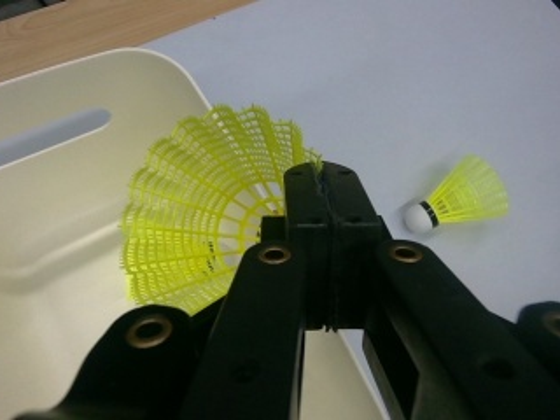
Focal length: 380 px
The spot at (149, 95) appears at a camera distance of 24 centimetres.
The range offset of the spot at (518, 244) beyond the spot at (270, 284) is 29 centimetres.
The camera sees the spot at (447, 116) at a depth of 40 centimetres.
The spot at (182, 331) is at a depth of 6 centimetres.
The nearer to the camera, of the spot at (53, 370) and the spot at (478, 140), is the spot at (53, 370).
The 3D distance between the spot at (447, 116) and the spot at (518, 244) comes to 15 centimetres.
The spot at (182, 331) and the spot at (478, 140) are 41 centimetres apart.
